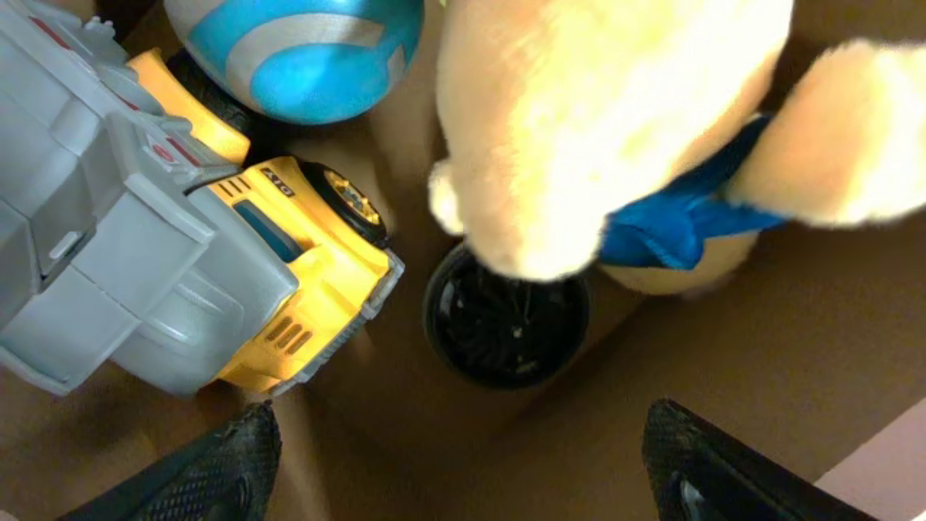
<question>in gripper-cam coordinates, is the cream plush toy at 609,115 an up move or a down move?</question>
<answer>Up.</answer>
<question>What's the lateral misalignment of the blue striped ball at 297,52 relative to the jaws?</question>
<answer>3.3 cm to the left.</answer>
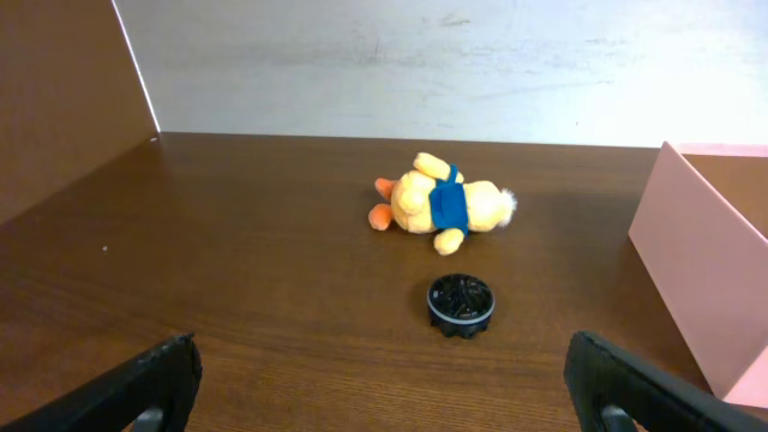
<question>What's the lateral misalignment of the small black round disc relative to the jaws?</question>
<answer>5.9 cm to the right.</answer>
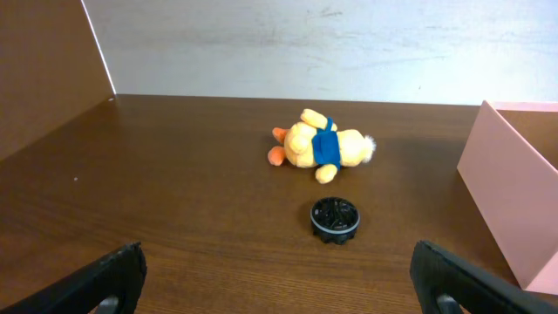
<question>What's the lateral misalignment of the plush bear relative to the jaws?</question>
<answer>5.4 cm to the right.</answer>
